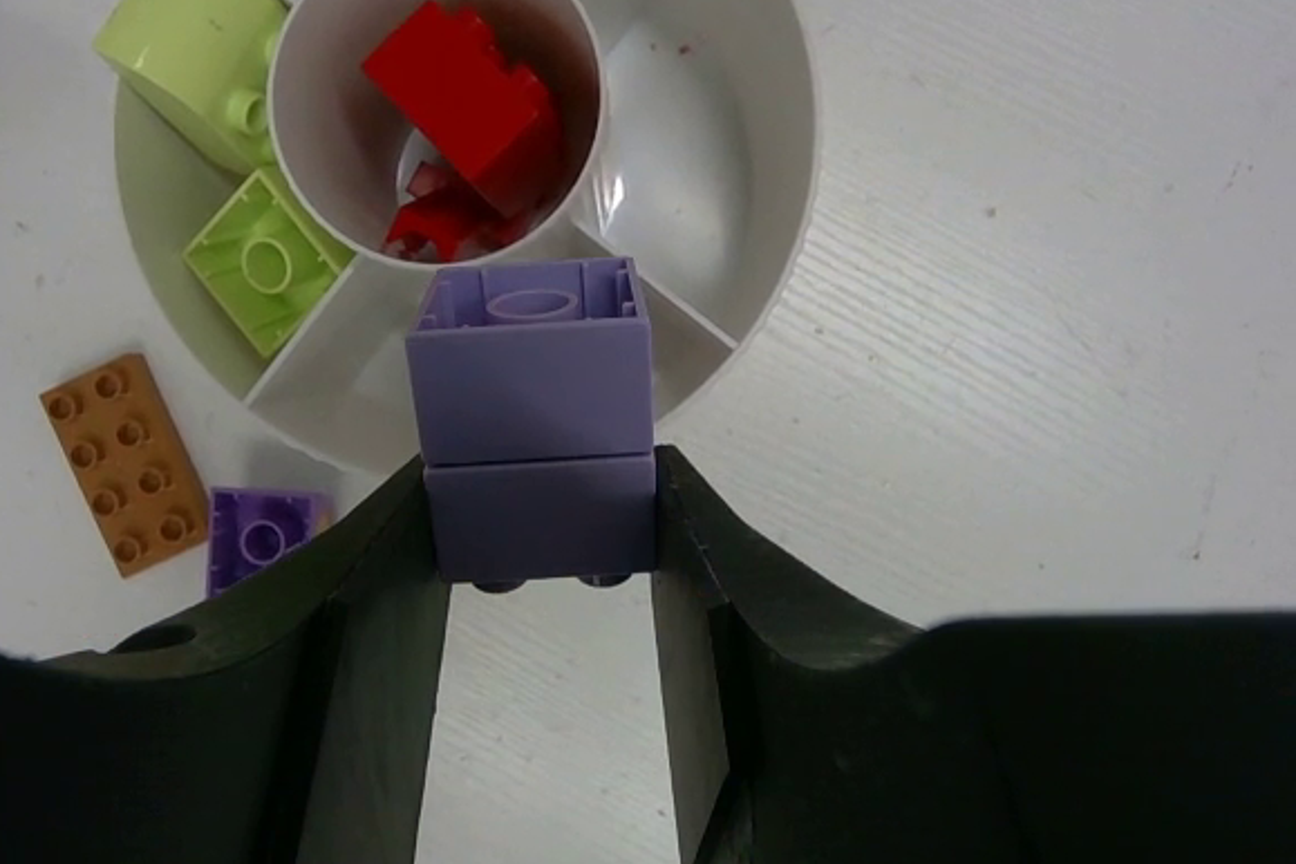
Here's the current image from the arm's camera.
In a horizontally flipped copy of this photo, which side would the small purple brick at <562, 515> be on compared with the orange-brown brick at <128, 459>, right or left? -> Left
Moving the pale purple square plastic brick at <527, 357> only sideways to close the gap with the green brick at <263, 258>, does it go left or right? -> Left
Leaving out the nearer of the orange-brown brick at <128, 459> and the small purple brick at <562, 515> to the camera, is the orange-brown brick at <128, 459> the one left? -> Yes
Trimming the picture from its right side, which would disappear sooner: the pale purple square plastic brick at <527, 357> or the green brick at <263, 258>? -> The pale purple square plastic brick
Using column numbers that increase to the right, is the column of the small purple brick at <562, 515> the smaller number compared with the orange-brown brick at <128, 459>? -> No
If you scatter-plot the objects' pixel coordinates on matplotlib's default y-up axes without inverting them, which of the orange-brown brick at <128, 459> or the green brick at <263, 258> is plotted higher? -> The orange-brown brick
